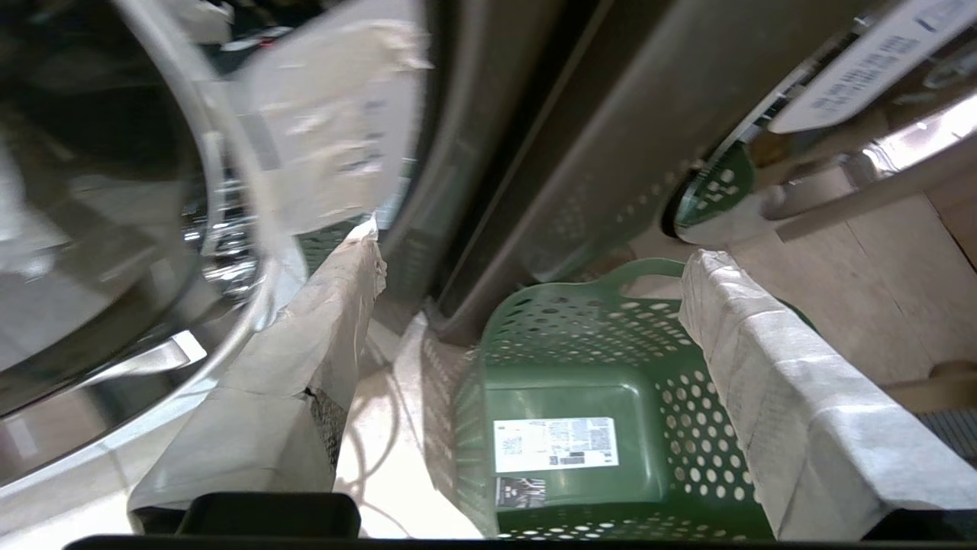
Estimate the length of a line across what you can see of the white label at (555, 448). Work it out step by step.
Actual size ≈ 7.0 cm
Opposite edges: (554, 419), (557, 469)
Size in the image = √((557 − 554)² + (469 − 419)²) = 50 px
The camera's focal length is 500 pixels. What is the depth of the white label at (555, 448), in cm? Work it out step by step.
Depth = focal length × actual size ÷ size in the image = 500 × 7.0 ÷ 50 = 70.0 cm
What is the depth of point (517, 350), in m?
0.667
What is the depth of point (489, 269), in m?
0.445
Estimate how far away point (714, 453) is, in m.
0.634
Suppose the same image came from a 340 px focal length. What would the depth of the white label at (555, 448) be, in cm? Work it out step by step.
Depth = focal length × actual size ÷ size in the image = 340 × 7.0 ÷ 50 = 47.6 cm
